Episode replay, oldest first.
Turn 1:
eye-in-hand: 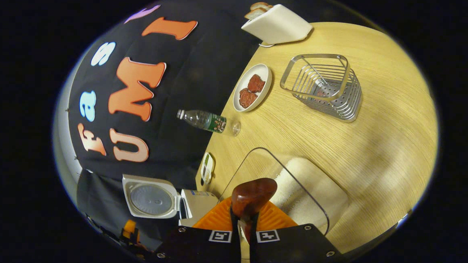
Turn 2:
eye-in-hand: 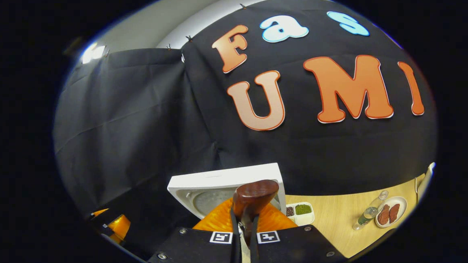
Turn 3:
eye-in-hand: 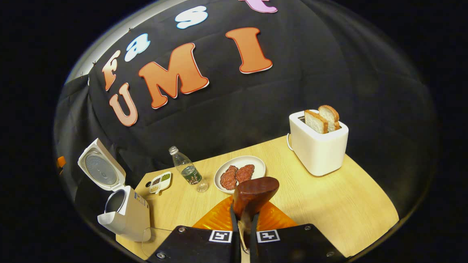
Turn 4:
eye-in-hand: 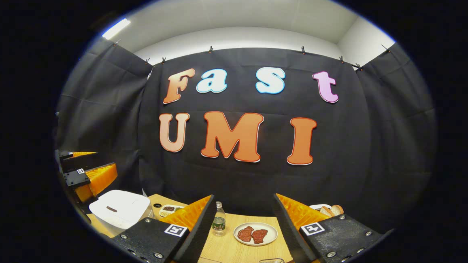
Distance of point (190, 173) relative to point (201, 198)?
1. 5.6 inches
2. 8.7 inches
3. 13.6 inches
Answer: 2
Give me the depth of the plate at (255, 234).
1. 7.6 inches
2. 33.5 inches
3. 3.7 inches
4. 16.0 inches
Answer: 4
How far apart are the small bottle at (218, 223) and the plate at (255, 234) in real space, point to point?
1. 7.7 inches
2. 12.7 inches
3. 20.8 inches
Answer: 1
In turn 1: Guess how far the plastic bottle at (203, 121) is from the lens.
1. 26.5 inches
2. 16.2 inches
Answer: 2
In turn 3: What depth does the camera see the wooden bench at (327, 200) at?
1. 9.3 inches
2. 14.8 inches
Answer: 1
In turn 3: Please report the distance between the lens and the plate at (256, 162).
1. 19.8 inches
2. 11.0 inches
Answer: 1
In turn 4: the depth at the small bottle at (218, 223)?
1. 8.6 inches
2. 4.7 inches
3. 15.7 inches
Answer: 3
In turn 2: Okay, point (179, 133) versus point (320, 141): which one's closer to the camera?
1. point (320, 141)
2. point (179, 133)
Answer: 1
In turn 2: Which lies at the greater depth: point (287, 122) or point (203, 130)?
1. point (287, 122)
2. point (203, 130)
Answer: 2
